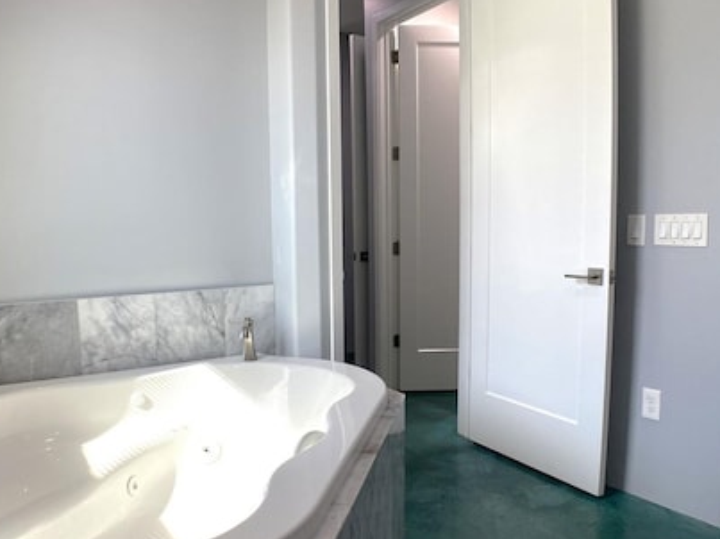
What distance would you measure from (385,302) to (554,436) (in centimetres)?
146

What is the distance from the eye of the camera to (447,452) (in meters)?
2.55

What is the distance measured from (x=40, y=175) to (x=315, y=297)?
3.52ft

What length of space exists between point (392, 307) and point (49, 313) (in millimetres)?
2028

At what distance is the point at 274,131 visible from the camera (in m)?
2.31

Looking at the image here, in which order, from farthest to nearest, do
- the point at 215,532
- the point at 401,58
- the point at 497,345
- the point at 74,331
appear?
the point at 401,58 → the point at 497,345 → the point at 74,331 → the point at 215,532

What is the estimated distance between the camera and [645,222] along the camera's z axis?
2051 millimetres

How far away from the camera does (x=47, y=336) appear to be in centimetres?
192

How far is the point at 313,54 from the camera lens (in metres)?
2.16

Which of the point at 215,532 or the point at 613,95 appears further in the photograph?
the point at 613,95

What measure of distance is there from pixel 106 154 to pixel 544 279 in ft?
5.70

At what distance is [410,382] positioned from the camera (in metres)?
3.49

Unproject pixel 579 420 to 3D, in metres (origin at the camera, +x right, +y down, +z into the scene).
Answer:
(0.83, 0.57, 2.15)

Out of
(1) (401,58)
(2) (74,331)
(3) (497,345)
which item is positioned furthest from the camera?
(1) (401,58)

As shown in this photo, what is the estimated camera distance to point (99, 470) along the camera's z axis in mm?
1779

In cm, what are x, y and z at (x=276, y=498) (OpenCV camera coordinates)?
(-16, 42, 103)

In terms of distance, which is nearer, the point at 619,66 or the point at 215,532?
the point at 215,532

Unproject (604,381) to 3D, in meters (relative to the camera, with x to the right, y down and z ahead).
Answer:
(0.88, 0.41, 2.06)

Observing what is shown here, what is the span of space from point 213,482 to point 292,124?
133 centimetres

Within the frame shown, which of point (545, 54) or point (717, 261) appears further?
point (545, 54)

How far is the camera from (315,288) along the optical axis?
2.23 metres

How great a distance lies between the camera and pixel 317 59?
2170 mm

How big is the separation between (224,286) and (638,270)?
1.58m
